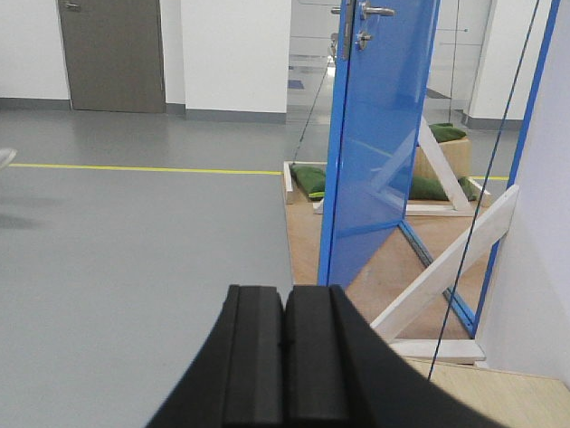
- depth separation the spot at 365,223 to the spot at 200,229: 0.4 meters.
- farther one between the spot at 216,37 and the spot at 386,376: The spot at 216,37.
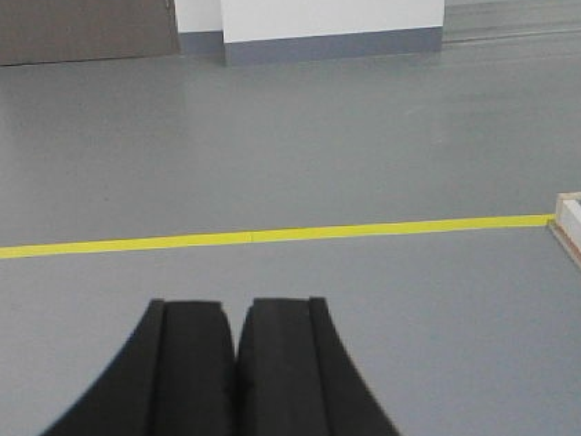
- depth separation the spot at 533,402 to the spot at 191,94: 1.4 meters.
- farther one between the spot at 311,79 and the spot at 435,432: The spot at 311,79.
